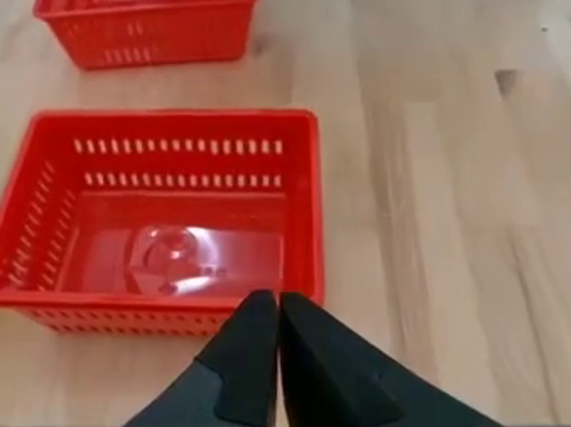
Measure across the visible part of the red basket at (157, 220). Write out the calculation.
Actual size: about 11.4 cm
Edges: (146, 113), (148, 330)
Apparent size = sqrt((148 - 146)^2 + (330 - 113)^2) = 217 px
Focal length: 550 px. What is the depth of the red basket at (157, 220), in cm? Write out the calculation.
Depth = focal length * actual size / apparent size = 550 * 11.4 / 217 = 28.9 cm
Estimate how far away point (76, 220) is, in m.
0.319
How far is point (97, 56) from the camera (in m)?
0.395
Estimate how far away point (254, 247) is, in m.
0.305
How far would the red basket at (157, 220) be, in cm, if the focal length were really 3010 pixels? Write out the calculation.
Depth = focal length * actual size / apparent size = 3010 * 11.4 / 217 = 158.1 cm
